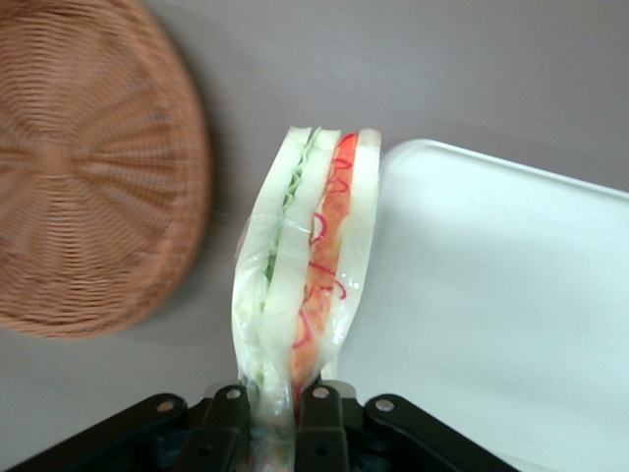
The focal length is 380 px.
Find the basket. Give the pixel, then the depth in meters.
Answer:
(88, 177), 0.317 meters

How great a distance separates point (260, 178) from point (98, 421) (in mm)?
319

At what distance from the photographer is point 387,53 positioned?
0.920 ft

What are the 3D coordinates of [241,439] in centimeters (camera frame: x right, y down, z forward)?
(-1.9, 5.0, 9.6)

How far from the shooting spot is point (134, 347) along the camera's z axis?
37.3 centimetres

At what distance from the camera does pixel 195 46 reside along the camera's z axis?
0.969 feet

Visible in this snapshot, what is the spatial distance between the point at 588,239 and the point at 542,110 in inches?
4.13

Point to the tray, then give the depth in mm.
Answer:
[501, 295], 311 mm

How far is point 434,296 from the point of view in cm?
31.9

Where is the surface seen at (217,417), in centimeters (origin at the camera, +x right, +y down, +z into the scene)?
(-2.7, 4.9, 10.4)

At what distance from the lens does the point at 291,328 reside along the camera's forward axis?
12.6 cm

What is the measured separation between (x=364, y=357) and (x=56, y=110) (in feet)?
1.086

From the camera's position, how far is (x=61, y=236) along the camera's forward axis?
0.337 m

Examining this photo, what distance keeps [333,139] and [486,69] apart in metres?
0.170

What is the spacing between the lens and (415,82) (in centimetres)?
28.3

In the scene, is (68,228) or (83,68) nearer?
(83,68)

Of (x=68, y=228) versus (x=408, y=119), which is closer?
(x=408, y=119)

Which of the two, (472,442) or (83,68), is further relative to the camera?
(83,68)

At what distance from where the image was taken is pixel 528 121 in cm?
27.9
